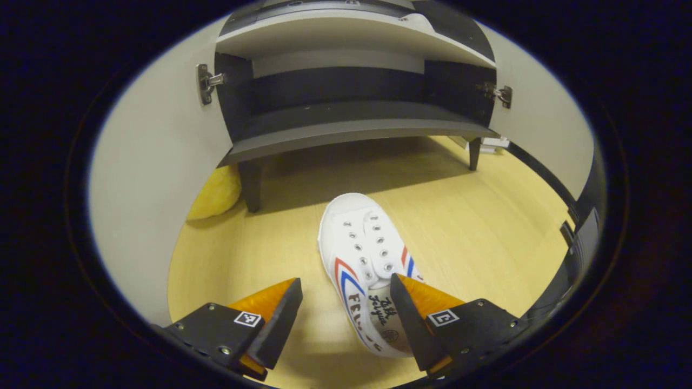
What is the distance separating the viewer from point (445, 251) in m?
0.201

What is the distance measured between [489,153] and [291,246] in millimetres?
621

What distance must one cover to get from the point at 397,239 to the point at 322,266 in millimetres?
101

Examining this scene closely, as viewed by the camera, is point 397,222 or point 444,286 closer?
point 444,286

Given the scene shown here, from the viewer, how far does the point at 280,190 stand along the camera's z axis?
0.311 meters

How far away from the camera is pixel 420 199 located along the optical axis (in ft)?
0.909

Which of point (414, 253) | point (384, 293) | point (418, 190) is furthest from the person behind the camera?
point (418, 190)

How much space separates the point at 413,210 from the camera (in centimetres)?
26.0

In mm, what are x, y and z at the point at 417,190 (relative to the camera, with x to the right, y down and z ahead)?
(129, -11, 292)

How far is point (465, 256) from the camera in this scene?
18.9 centimetres

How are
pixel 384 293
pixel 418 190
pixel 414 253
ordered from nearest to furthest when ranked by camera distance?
pixel 384 293, pixel 414 253, pixel 418 190

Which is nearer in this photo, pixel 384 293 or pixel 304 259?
pixel 384 293

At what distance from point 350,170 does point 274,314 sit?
1.008 ft

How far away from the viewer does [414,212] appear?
0.258 metres

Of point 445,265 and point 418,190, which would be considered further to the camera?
point 418,190

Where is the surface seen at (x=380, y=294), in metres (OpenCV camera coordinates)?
(0.036, 0.114, 0.148)

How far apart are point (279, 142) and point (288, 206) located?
5.59 inches

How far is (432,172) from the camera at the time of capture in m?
0.332

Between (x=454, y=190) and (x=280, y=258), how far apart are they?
0.330 m

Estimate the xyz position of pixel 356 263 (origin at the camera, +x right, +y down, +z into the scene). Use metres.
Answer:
(0.010, 0.079, 0.164)

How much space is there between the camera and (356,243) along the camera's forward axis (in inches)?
7.26

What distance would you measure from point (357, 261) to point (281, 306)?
0.095 meters

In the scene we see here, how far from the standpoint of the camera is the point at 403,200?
0.912 ft
